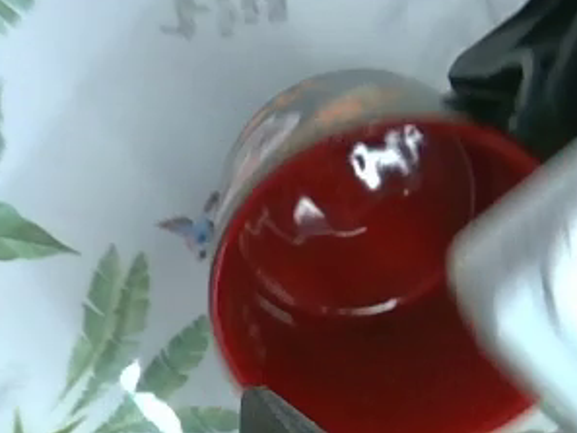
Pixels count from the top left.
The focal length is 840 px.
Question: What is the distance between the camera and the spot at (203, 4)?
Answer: approx. 39.5 cm

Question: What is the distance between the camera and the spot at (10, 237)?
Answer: approx. 37.5 cm

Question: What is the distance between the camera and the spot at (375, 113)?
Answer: approx. 24.4 cm

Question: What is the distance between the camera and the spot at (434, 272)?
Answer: approx. 30.2 cm

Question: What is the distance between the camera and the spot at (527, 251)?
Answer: approx. 14.9 cm

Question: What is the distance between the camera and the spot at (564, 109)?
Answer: approx. 20.0 cm

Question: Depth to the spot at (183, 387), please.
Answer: approx. 37.4 cm

